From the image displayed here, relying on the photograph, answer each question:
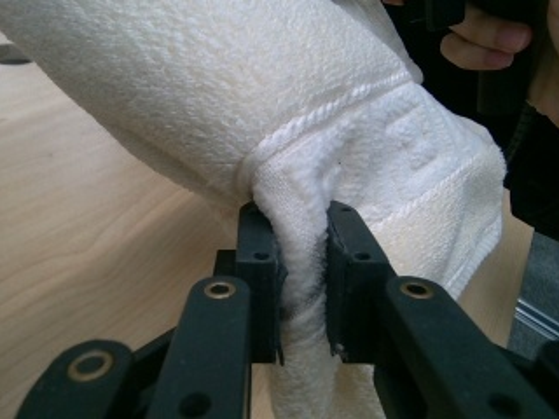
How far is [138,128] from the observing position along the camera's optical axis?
94 millimetres

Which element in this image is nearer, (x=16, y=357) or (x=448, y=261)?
(x=448, y=261)

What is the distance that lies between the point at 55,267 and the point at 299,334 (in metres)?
0.195

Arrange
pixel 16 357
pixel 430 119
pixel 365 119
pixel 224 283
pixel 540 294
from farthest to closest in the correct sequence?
pixel 540 294 → pixel 16 357 → pixel 430 119 → pixel 365 119 → pixel 224 283

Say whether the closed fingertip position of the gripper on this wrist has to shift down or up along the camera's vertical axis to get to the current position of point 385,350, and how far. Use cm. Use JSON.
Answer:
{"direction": "down", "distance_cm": 2.0}

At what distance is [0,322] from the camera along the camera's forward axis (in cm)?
19.3

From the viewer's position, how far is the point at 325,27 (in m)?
0.111

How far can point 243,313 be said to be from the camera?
0.064m

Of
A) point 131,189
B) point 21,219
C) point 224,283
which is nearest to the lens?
point 224,283

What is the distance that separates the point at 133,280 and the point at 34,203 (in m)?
0.096

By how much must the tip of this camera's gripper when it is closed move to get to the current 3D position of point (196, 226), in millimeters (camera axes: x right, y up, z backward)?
(-63, -5, -159)

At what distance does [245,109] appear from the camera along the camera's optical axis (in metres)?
0.091

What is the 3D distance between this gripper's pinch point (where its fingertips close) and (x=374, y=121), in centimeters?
4.5

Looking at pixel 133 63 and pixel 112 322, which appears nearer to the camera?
pixel 133 63

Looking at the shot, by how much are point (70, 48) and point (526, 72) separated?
23.5 centimetres

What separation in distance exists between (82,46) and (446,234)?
11.5 cm

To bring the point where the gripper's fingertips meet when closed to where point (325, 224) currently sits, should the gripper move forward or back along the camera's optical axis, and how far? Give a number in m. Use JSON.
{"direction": "back", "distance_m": 0.018}

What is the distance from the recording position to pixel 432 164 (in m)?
0.137

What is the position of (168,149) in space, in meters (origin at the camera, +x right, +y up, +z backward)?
(-0.029, 0.016, -0.098)

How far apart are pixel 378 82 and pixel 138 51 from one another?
75 mm

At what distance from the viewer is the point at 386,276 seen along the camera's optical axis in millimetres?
78

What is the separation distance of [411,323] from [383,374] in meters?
0.019

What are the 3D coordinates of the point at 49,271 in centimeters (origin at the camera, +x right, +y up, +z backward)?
(-14.0, -3.8, -22.1)

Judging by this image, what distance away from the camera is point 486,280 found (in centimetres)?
30.6

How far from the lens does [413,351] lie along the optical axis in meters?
0.060

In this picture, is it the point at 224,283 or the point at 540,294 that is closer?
the point at 224,283

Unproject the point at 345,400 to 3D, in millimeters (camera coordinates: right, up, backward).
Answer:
(17, -49, -98)
